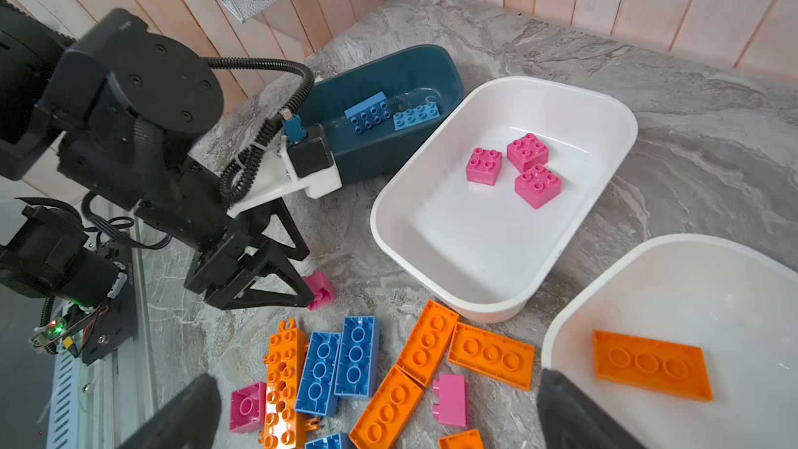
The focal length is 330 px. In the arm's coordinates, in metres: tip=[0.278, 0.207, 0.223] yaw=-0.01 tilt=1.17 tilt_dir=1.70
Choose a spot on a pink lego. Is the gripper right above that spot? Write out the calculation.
Pink lego: at (451, 412)
Spot straight below the gripper: (453, 447)
Gap right in the image ≈ 0.004 m
Gap up in the image ≈ 0.018 m
Image right, in the arm's axes = (cos(yaw), sin(yaw)) = (cos(-0.01), sin(-0.01)) = (1.000, -0.010)
Image up, in the arm's axes = (-sin(yaw), cos(yaw)) = (0.010, 1.000)
Move = gap right × image right + gap up × image up = 0.004 × (1.000, -0.010) + 0.018 × (0.010, 1.000) = (0.004, 0.018) m
Goal = tip + move = (0.278, 0.207) + (0.004, 0.018) = (0.282, 0.225) m
Length of the move = √(0.004² + 0.018²) = 0.018 m
Lined up (within 0.02 m)? 0.018 < 0.02, so yes
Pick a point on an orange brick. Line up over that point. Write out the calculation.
Orange brick: at (431, 335)
Spot straight below the gripper: (453, 447)
Gap right in the image ≈ -0.007 m
Gap up in the image ≈ 0.077 m
Image right, in the arm's axes = (cos(yaw), sin(yaw)) = (cos(-0.01), sin(-0.01)) = (1.000, -0.010)
Image up, in the arm's axes = (-sin(yaw), cos(yaw)) = (0.010, 1.000)
Move = gap right × image right + gap up × image up = -0.007 × (1.000, -0.010) + 0.077 × (0.010, 1.000) = (-0.006, 0.077) m
Goal = tip + move = (0.278, 0.207) + (-0.006, 0.077) = (0.272, 0.284) m
Length of the move = √((-0.006)² + 0.077²) = 0.077 m
Lined up before the move (within 0.02 m)? 0.077 ≥ 0.02, so no
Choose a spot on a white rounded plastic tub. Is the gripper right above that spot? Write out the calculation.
White rounded plastic tub: at (460, 231)
Spot straight below the gripper: (453, 447)
Gap right in the image ≈ 0.035 m
Gap up in the image ≈ 0.178 m
Image right, in the arm's axes = (cos(yaw), sin(yaw)) = (cos(-0.01), sin(-0.01)) = (1.000, -0.010)
Image up, in the arm's axes = (-sin(yaw), cos(yaw)) = (0.010, 1.000)
Move = gap right × image right + gap up × image up = 0.035 × (1.000, -0.010) + 0.178 × (0.010, 1.000) = (0.037, 0.178) m
Goal = tip + move = (0.278, 0.207) + (0.037, 0.178) = (0.315, 0.385) m
Length of the move = √(0.037² + 0.178²) = 0.182 m
Lined up (within 0.02 m)? 0.182 ≥ 0.02, so no
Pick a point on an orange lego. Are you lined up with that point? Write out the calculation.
Orange lego: at (665, 367)
Spot straight below the gripper: (453, 447)
Gap right in the image ≈ 0.154 m
Gap up in the image ≈ 0.038 m
Image right, in the arm's axes = (cos(yaw), sin(yaw)) = (cos(-0.01), sin(-0.01)) = (1.000, -0.010)
Image up, in the arm's axes = (-sin(yaw), cos(yaw)) = (0.010, 1.000)
Move = gap right × image right + gap up × image up = 0.154 × (1.000, -0.010) + 0.038 × (0.010, 1.000) = (0.154, 0.036) m
Goal = tip + move = (0.278, 0.207) + (0.154, 0.036) = (0.432, 0.243) m
Length of the move = √(0.154² + 0.036²) = 0.158 m
Lined up (within 0.02 m)? 0.158 ≥ 0.02, so no
